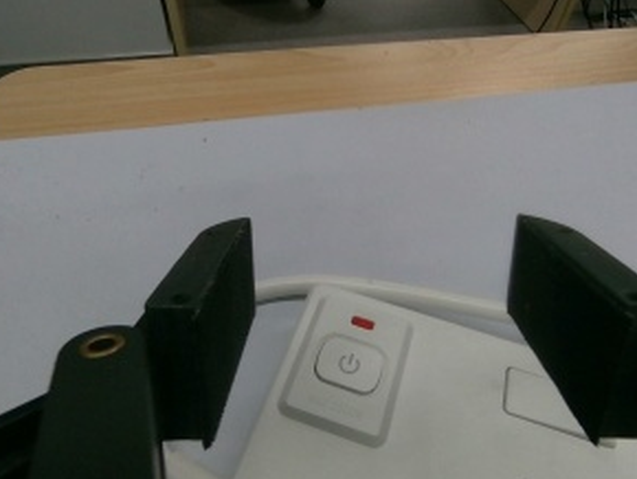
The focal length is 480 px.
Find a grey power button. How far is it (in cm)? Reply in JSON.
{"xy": [345, 363], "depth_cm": 13.2}
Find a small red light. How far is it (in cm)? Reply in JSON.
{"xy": [363, 321], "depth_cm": 14.1}
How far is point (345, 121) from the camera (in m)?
0.244
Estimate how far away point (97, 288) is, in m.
0.171
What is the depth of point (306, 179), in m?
0.215
